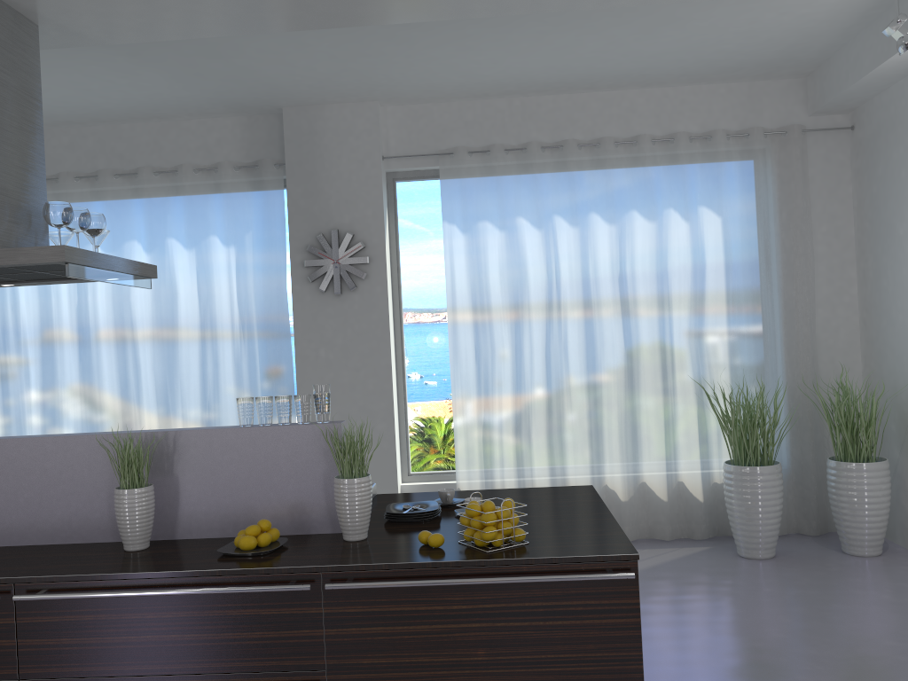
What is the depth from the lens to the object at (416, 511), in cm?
341.4
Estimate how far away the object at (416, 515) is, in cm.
341.4
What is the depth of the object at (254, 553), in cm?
299.9
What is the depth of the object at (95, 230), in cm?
383.7
